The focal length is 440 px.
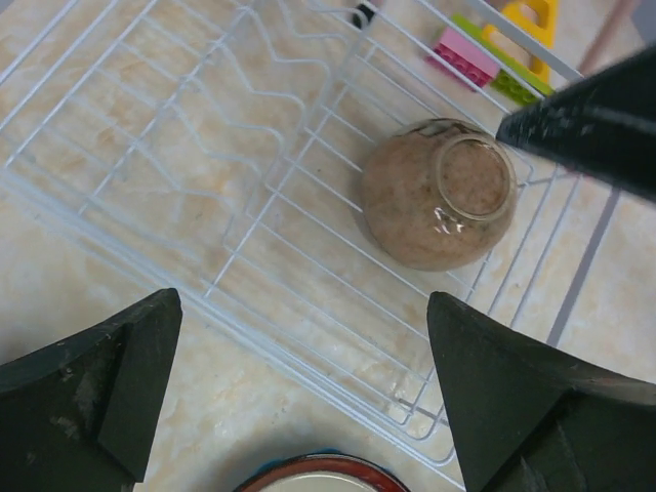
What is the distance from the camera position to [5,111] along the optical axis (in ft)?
1.07

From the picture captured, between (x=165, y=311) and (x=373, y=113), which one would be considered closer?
(x=165, y=311)

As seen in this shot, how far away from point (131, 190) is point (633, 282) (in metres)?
0.51

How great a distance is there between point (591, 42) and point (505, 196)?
312 millimetres

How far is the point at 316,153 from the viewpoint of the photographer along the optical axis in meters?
0.40

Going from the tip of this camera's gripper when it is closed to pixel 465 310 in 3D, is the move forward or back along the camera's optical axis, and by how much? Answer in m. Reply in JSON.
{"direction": "back", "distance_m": 0.025}

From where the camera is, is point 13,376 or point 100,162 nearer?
point 13,376

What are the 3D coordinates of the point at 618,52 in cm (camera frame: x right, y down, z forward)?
(33.5, -22.4, 52.9)

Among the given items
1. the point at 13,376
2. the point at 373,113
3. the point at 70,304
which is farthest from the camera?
the point at 373,113

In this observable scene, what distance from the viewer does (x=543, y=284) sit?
44.9 centimetres

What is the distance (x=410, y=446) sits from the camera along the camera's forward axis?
381 mm

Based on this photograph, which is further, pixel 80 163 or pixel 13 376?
pixel 80 163

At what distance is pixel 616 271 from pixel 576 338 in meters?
0.09

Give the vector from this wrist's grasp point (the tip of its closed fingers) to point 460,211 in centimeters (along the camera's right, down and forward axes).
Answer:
(10.6, -4.4, 18.2)

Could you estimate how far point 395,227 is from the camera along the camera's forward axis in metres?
0.35

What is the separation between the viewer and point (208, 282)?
35.4 cm

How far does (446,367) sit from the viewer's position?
131mm

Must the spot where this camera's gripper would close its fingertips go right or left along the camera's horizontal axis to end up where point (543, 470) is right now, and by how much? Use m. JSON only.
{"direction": "right", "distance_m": 0.047}

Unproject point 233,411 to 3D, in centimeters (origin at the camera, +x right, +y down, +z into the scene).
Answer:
(-7.5, 13.1, 34.5)

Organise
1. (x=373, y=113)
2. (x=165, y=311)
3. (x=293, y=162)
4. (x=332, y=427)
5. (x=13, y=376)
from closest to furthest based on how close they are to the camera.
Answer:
(x=13, y=376) < (x=165, y=311) < (x=332, y=427) < (x=293, y=162) < (x=373, y=113)

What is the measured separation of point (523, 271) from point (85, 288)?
1.293ft

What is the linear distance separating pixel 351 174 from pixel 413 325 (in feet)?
0.48

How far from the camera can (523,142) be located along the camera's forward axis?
0.20 metres

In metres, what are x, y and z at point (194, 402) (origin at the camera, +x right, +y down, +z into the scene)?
(-0.104, 0.122, 0.338)

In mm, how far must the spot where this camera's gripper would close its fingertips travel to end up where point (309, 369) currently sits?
232

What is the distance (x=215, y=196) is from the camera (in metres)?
0.37

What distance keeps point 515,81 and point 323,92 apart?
7.82 inches
